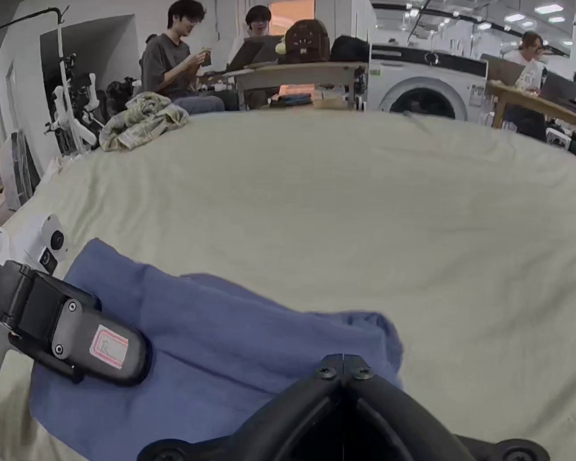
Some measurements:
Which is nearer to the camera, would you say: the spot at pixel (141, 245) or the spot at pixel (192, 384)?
spot at pixel (192, 384)

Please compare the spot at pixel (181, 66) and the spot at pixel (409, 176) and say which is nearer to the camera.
spot at pixel (409, 176)

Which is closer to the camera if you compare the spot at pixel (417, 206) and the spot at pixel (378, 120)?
spot at pixel (417, 206)

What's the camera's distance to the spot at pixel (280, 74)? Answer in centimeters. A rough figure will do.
124

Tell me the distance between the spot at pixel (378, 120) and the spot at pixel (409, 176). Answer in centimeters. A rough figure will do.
39

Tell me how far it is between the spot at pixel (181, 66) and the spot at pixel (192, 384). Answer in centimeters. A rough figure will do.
173

